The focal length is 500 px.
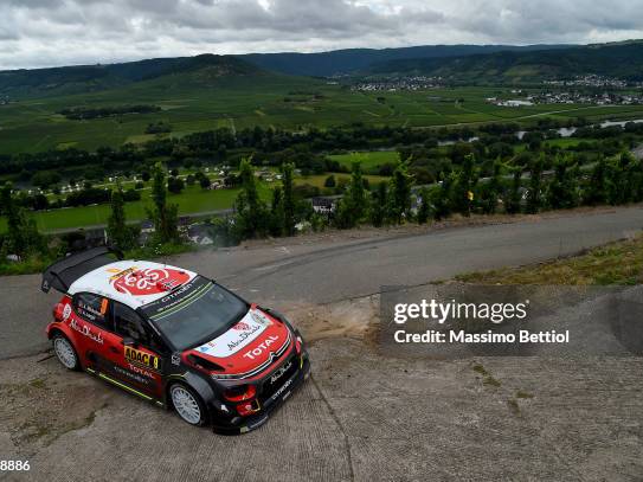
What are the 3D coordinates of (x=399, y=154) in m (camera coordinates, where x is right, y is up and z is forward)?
(3.26, 3.61, 20.98)

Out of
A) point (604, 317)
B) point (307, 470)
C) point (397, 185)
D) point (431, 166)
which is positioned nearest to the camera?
point (307, 470)

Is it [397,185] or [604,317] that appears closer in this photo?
[604,317]

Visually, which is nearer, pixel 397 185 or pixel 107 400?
pixel 107 400

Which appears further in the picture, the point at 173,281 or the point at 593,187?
the point at 593,187

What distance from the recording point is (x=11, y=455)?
664 cm

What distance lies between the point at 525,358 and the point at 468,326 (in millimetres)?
1327

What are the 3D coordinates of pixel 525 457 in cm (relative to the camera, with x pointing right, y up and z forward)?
(242, -257, 599)

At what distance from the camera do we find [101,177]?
3066 inches

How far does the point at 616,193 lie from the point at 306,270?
15231 millimetres

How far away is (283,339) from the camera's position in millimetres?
7680

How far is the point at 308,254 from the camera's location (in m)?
14.7

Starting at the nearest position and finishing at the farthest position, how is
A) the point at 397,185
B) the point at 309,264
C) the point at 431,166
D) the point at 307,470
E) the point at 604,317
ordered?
1. the point at 307,470
2. the point at 604,317
3. the point at 309,264
4. the point at 397,185
5. the point at 431,166

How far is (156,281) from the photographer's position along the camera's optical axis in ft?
27.1

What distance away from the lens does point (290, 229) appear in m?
19.1

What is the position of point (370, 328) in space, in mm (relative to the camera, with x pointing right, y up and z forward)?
(934, -1690, 9693)

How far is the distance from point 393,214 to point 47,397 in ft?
45.4

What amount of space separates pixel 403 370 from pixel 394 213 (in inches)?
459

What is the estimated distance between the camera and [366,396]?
24.4 ft

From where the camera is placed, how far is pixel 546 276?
1121 cm

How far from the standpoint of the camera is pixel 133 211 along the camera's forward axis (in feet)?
180

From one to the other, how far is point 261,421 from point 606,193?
63.9 ft

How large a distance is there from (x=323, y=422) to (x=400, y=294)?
193 inches
